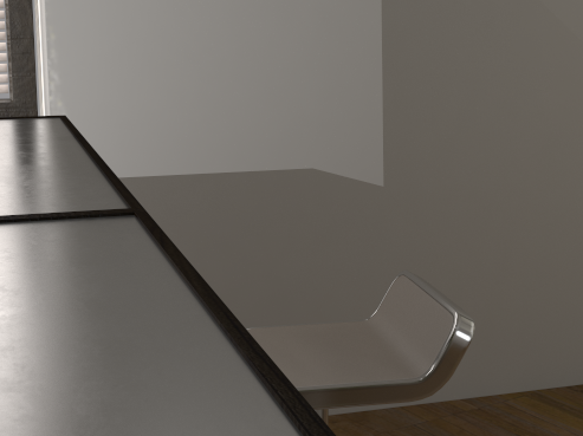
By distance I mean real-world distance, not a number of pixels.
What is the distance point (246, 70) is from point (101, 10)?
50cm

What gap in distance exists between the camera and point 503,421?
3.64 metres

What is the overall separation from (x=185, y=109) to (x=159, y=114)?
0.28ft

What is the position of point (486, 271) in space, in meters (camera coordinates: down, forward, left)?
(0.19, 3.79, -0.71)

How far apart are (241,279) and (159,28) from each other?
2.86 feet

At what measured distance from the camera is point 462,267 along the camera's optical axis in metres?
3.76

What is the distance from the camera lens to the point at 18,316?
911 millimetres

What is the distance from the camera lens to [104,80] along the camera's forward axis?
130 inches

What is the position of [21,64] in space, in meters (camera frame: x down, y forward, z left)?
(-0.51, 3.48, 0.89)

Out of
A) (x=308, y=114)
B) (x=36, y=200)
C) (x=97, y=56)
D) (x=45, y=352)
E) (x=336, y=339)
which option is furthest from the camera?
(x=308, y=114)

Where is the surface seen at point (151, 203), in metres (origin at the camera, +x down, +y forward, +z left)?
(-0.05, 3.41, 0.45)

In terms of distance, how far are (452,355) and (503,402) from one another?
204cm

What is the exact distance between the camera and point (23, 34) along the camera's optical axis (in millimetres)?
3462

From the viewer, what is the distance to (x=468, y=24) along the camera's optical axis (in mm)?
3600

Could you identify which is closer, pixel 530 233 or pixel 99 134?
pixel 99 134

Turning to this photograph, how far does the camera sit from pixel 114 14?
327 cm

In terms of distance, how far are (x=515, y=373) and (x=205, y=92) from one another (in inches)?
61.8

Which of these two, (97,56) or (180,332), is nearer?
(180,332)

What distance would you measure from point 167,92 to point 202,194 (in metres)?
0.35

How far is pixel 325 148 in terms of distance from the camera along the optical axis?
3.54 meters

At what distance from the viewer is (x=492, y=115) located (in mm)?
3685

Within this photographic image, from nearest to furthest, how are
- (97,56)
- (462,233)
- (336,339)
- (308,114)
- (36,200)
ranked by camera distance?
(36,200) < (336,339) < (97,56) < (308,114) < (462,233)
